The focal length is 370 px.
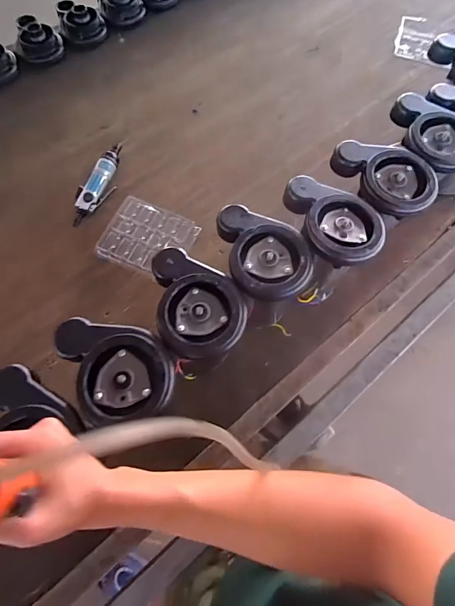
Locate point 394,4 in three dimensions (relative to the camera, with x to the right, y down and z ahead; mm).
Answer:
(512, -915, 1035)

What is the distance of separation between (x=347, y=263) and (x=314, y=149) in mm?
416

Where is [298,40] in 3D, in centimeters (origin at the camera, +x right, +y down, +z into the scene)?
(20.0, -74.1, 95.6)

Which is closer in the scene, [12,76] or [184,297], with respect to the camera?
[184,297]

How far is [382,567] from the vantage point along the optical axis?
298 mm

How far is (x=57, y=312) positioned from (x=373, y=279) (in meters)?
0.606

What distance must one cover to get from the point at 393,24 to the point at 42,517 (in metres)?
1.380

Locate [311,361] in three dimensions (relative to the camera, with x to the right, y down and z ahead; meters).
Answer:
(0.145, 0.097, 0.654)

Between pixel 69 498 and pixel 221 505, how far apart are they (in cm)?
12.9

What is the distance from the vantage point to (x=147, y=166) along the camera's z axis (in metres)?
0.785

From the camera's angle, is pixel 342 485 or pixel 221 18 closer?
pixel 342 485

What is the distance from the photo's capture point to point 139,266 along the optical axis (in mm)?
692

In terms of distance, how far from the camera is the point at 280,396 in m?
0.640

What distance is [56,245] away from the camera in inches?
34.83

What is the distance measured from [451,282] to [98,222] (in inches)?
28.73

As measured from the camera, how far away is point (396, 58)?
37.94 inches

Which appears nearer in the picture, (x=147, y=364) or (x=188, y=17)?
(x=147, y=364)

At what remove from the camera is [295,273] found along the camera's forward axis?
20.13 inches

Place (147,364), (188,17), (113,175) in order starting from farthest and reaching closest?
(188,17), (113,175), (147,364)

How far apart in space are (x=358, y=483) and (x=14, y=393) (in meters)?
0.398

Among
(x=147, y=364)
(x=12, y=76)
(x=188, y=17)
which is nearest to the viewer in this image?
(x=147, y=364)

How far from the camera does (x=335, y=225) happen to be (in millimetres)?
541

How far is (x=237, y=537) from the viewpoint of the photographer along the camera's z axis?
33.4cm
